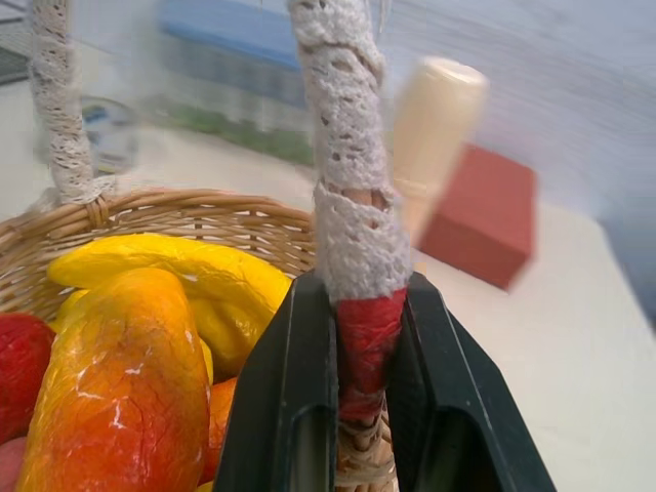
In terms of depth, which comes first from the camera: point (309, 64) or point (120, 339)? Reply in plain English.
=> I'd say point (309, 64).
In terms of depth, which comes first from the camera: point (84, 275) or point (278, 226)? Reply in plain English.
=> I'd say point (84, 275).
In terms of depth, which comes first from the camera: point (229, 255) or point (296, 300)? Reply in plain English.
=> I'd say point (296, 300).
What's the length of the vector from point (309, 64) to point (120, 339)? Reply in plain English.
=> Around 4.7 in.
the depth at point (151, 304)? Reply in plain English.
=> Looks like 6.2 in.
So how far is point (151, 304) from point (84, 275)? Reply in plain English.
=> I'd say 2.3 in.
